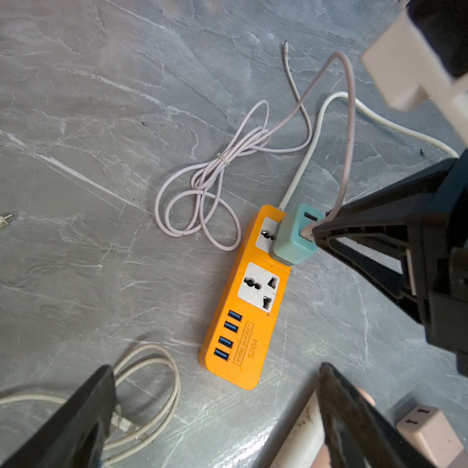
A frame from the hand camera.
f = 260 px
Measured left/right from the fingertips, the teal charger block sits 6.4 centimetres to the right.
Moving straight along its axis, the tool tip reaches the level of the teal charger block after 13.0 centimetres.
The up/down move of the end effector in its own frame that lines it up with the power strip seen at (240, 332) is 8.7 centimetres down.
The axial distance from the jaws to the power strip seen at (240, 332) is 10.1 centimetres.
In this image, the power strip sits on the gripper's right.
